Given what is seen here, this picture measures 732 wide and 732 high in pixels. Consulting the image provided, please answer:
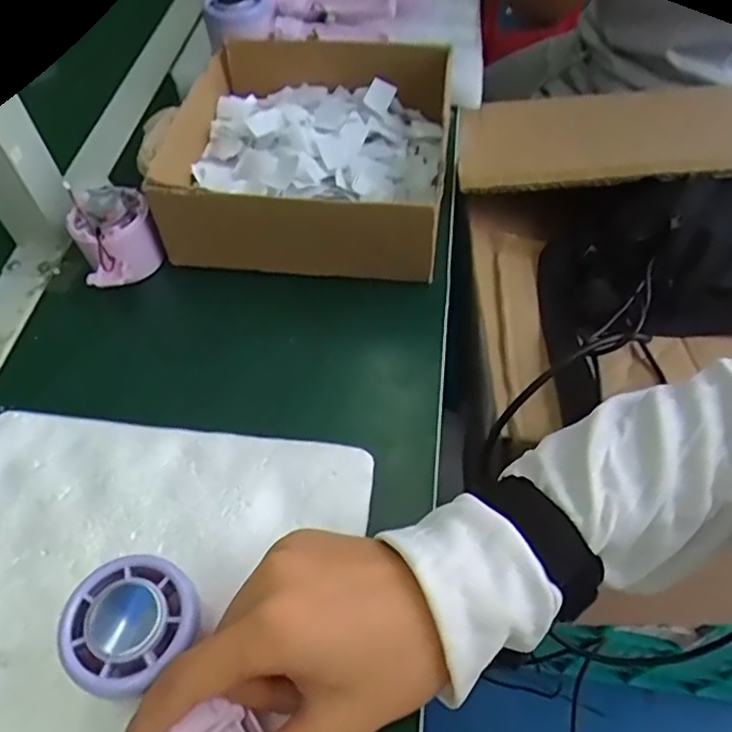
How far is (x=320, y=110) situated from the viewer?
0.499 m

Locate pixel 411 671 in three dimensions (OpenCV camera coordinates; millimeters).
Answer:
(18, 119, 245)

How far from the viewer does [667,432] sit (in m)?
0.299

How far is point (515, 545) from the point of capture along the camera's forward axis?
26.8cm

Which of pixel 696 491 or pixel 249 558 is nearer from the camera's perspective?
pixel 696 491

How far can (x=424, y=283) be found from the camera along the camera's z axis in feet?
1.439

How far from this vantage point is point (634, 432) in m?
0.302

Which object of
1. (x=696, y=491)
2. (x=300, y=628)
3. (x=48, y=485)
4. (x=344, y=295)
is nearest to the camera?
(x=300, y=628)

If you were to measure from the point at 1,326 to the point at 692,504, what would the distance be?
44.8 centimetres

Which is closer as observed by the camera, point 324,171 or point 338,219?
point 338,219

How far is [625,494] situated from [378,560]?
11.5cm

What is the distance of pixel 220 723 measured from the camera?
25.9 centimetres

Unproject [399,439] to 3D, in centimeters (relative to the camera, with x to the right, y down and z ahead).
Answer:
(2.3, 4.9, 42.0)

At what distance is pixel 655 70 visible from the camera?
0.679 metres

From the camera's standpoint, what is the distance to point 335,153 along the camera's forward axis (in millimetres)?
464

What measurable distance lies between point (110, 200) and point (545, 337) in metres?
0.315

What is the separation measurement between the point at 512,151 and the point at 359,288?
0.224 m

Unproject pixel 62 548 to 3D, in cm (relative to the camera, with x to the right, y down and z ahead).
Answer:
(-16.3, 9.8, 33.9)

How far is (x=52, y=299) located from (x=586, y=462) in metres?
0.381

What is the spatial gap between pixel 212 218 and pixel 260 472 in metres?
0.176

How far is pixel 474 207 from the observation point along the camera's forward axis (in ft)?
1.652

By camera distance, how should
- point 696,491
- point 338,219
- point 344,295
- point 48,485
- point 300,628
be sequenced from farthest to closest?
point 344,295
point 338,219
point 48,485
point 696,491
point 300,628

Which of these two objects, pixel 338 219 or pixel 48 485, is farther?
pixel 338 219
